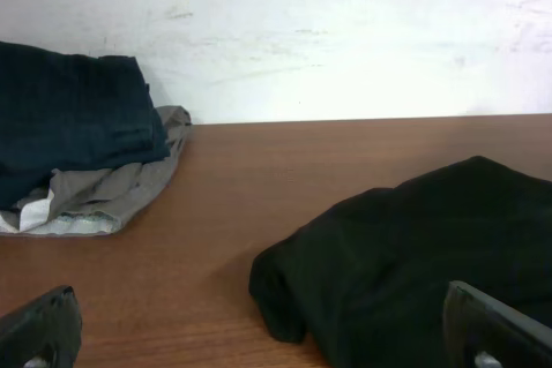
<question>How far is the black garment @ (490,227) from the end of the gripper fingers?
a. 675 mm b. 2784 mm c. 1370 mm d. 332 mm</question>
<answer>d</answer>
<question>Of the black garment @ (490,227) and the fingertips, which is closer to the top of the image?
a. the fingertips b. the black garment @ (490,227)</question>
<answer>b</answer>
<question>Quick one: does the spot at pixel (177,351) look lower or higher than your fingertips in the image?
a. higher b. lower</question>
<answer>b</answer>
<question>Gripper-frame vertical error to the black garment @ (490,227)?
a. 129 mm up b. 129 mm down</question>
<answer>b</answer>
